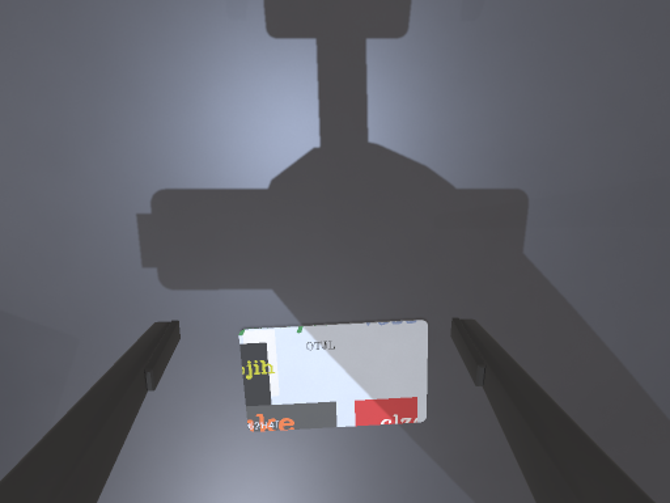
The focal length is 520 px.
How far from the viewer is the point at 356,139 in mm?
214

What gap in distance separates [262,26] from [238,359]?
0.142 m

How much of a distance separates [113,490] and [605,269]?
0.843 ft

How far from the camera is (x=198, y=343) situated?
0.238m

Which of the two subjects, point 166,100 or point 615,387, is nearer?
point 166,100

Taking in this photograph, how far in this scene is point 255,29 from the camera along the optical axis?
20.0cm

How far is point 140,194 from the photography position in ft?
0.711

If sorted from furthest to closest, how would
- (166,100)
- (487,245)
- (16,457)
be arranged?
(16,457), (487,245), (166,100)

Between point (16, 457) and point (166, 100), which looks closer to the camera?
point (166, 100)

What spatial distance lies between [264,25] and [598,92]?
0.446ft

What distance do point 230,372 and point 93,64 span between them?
0.464 feet

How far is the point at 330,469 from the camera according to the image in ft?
0.855

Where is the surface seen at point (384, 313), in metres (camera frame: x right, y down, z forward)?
(0.022, 0.028, 0.237)

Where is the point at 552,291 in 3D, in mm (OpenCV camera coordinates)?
(99, 18, 237)

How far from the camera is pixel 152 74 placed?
203 millimetres

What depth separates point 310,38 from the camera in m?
0.202

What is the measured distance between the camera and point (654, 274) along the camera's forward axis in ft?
0.777

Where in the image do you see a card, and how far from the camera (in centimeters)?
[335, 375], 24.4 centimeters
